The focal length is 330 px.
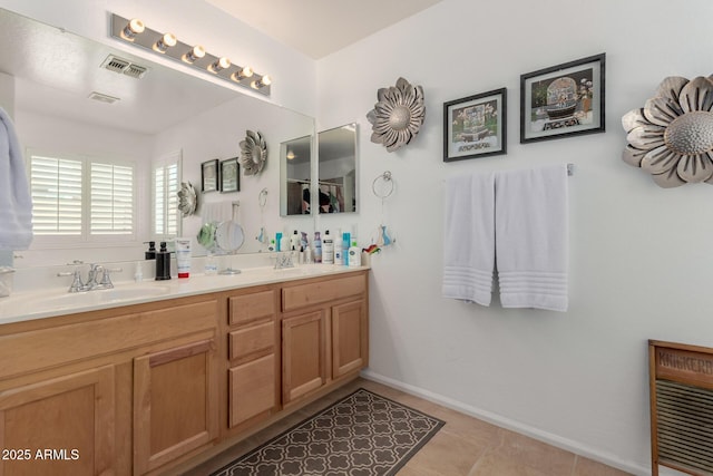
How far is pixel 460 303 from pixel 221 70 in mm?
2085

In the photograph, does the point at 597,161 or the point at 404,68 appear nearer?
the point at 597,161

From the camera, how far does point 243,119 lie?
7.36ft

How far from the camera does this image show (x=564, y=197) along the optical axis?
5.26 ft

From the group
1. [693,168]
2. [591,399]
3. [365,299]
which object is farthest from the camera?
[365,299]

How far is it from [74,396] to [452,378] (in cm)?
185

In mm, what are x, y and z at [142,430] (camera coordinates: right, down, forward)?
(-837, 752, 1297)

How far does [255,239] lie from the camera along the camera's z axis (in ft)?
7.79

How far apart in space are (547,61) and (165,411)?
2435 millimetres

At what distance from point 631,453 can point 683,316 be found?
67 cm

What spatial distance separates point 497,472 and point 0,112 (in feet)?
7.95

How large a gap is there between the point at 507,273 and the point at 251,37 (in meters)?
2.24

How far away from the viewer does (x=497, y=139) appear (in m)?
1.86

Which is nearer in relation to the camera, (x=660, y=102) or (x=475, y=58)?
(x=660, y=102)

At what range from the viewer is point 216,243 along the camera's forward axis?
6.97 ft

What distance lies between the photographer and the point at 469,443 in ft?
5.71

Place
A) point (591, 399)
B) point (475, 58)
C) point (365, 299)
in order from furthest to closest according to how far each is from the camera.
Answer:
point (365, 299) → point (475, 58) → point (591, 399)

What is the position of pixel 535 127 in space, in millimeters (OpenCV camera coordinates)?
(936, -577, 1740)

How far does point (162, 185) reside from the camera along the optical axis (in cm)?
186

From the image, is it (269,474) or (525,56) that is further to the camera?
(525,56)

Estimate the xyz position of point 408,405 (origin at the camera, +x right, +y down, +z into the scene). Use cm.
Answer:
(33, 106, 211)

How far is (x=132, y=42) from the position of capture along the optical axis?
5.68 ft

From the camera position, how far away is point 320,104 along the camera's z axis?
2758 millimetres
